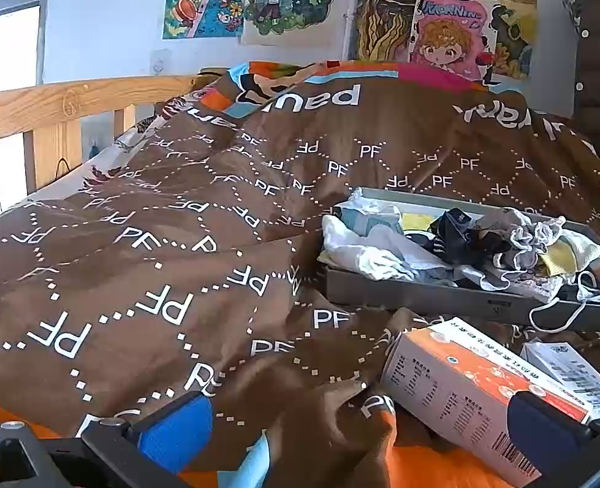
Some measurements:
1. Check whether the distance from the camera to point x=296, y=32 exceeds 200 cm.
no
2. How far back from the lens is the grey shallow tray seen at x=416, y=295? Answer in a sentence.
It's about 41.2 cm away.
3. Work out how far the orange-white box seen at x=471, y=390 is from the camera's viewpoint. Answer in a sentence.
The camera is 24.7 cm from the orange-white box seen at x=471, y=390.
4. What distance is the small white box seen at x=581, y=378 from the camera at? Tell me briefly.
Somewhere near 29.7 cm.
